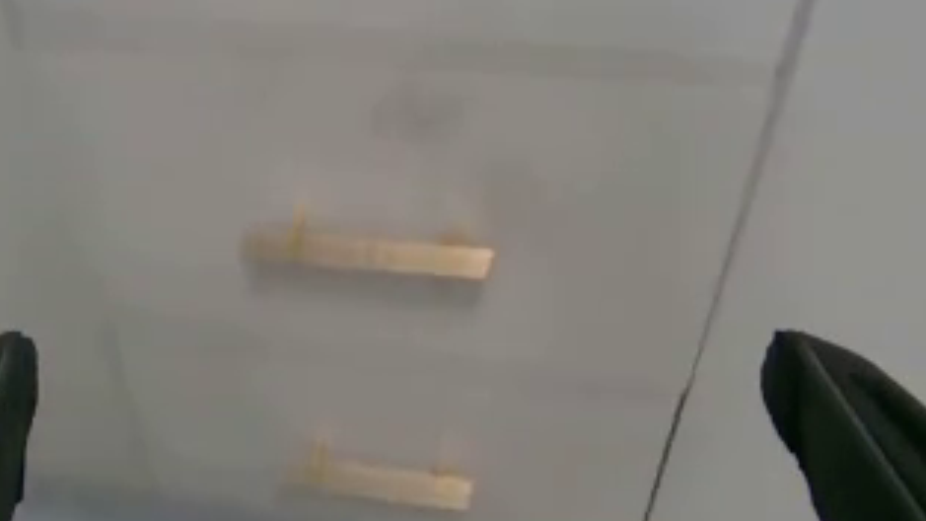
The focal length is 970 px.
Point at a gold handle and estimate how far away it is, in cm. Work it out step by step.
Location: (403, 486)
Endpoints: (305, 464), (470, 501)
Apparent span = sqrt((470 - 305)^2 + (501 - 464)^2) = 169 px
True span: about 12.6 cm
Distance = focal length * true span / apparent span = 970 * 12.6 / 169 = 72.3 cm
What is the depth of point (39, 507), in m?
0.967
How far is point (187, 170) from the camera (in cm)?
56.4
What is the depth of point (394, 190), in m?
0.540
